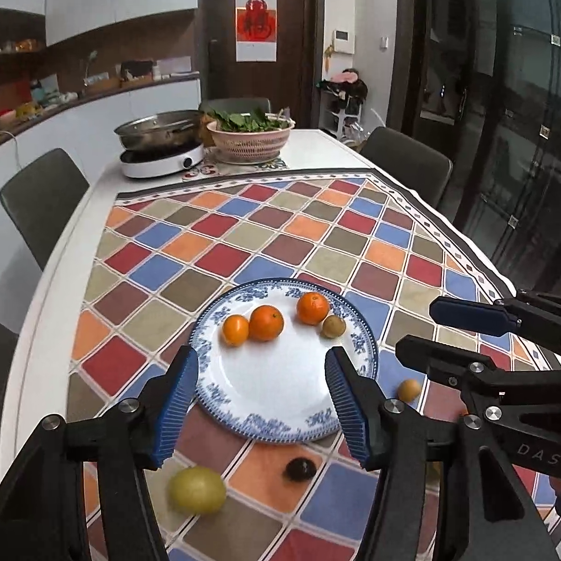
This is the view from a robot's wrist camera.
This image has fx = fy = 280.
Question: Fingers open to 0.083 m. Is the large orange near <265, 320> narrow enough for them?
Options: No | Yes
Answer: Yes

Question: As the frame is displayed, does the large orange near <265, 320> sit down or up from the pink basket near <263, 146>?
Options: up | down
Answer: down

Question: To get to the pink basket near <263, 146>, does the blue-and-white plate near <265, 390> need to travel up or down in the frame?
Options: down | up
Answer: up

